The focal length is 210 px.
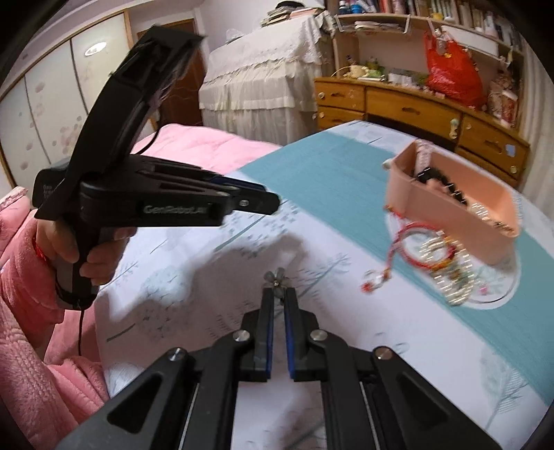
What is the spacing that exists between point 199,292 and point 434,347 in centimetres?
20.7

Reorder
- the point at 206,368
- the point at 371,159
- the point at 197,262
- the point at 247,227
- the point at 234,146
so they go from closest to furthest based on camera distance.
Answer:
the point at 206,368 < the point at 197,262 < the point at 247,227 < the point at 371,159 < the point at 234,146

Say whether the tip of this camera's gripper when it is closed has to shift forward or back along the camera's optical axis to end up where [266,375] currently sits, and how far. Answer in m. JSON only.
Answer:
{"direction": "back", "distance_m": 0.062}

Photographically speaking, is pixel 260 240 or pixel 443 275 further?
pixel 260 240

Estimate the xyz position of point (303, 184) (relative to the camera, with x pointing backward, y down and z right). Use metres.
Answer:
(-0.280, -0.073, 0.035)

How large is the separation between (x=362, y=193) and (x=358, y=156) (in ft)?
0.371

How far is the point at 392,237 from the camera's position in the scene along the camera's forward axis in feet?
0.634

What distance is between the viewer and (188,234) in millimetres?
241

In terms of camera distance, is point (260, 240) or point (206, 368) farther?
point (260, 240)

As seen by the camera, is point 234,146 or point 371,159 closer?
point 371,159

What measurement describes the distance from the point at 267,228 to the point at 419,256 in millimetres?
162

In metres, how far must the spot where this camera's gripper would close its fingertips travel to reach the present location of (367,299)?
0.076

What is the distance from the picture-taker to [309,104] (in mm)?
1151

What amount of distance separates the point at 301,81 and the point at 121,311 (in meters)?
1.402

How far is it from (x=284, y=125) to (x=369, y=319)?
136.6cm

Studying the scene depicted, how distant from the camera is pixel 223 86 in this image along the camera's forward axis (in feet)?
4.854

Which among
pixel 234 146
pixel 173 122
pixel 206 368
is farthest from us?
pixel 173 122

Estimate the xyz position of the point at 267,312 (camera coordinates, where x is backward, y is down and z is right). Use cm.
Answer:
(-9.6, 3.5, -0.5)

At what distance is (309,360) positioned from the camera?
0.234 feet

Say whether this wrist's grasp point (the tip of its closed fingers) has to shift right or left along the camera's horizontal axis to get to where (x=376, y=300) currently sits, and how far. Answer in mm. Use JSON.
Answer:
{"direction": "right", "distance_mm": 78}

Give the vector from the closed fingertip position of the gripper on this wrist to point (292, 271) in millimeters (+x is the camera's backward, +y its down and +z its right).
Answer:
(-57, -8, 12)

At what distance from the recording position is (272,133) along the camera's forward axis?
1373mm

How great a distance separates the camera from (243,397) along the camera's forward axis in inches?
4.54

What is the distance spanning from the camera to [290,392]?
0.115m

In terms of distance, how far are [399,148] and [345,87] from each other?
2.707 feet

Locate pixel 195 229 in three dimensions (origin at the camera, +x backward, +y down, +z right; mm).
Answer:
(-246, -11, -100)

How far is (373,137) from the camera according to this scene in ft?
1.247
